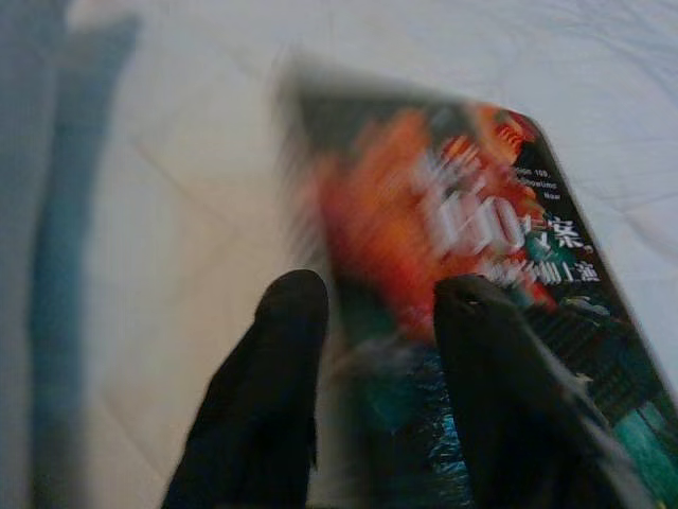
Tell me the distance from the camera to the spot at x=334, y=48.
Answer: around 0.263 m
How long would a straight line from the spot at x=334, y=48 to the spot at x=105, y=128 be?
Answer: around 0.139 m
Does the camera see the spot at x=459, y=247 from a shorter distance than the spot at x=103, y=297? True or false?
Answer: true
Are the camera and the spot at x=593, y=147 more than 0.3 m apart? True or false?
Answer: false
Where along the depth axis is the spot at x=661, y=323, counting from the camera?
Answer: around 0.172 m
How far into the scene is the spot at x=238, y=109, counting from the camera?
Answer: around 0.237 m
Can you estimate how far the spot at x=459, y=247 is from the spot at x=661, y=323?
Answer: around 0.091 m
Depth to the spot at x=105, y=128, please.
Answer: around 0.232 m
